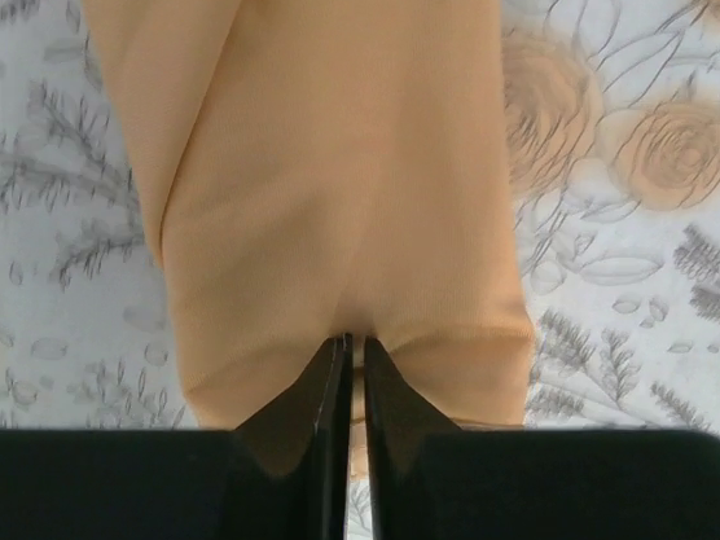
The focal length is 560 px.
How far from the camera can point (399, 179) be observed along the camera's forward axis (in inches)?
5.14

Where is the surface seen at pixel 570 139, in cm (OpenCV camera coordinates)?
(5.0, -3.1, 13.2)

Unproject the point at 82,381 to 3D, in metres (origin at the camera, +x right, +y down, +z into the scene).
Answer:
(-0.083, 0.033, 0.165)

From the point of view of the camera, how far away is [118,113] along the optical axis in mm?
130

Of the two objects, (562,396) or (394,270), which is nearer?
(394,270)

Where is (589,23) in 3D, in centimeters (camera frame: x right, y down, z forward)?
(5.1, -5.4, 12.2)

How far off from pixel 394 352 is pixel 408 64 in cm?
6.9

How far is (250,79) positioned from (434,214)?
0.170 feet

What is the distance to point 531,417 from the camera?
0.16m

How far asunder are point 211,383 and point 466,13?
0.11m

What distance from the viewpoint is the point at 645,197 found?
0.14 m

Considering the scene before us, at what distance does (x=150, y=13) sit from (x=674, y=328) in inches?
5.97

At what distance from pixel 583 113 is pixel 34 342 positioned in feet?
0.53

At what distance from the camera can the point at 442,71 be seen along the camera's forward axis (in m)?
0.12

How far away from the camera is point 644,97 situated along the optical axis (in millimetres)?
128

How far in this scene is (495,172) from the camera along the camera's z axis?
0.424 feet

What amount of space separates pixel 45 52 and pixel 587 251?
140 millimetres

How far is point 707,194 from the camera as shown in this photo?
0.14m

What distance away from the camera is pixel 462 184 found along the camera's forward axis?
0.13 m

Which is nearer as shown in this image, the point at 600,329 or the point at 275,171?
the point at 275,171

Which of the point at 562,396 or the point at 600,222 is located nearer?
the point at 600,222
